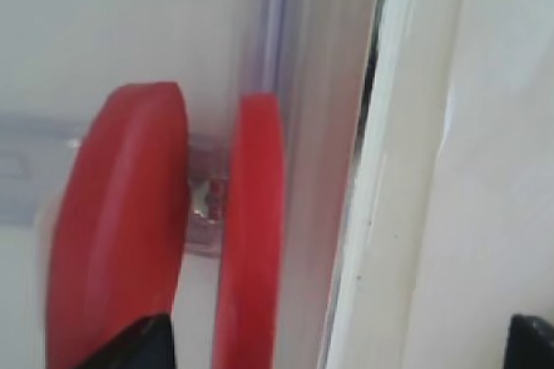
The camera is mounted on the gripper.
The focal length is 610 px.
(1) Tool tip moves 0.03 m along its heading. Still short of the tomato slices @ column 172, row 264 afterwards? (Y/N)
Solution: Y
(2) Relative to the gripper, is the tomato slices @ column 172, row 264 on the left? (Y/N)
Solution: Y
